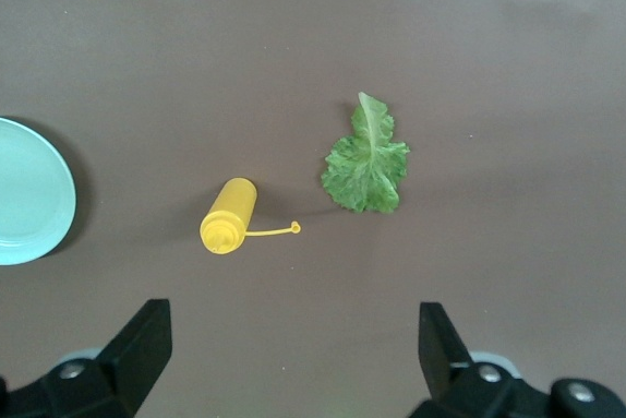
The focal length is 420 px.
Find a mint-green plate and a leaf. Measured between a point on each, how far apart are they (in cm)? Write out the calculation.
Mint-green plate: pixel (24, 183), depth ≈ 54.9 cm
Leaf: pixel (363, 175), depth ≈ 57.3 cm
Offset across the image ≈ 44.7 cm
Depth offset = 57.3 - 54.9 = 2.4 cm
Straight-line distance = sqrt(offset across the image^2 + depth offset^2) = sqrt(44.7^2 + 2.4^2) = 44.8 cm
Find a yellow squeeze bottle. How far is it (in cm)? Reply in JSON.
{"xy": [226, 224], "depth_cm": 42.0}
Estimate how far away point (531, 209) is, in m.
0.621
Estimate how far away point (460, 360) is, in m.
0.113
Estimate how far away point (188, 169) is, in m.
0.568
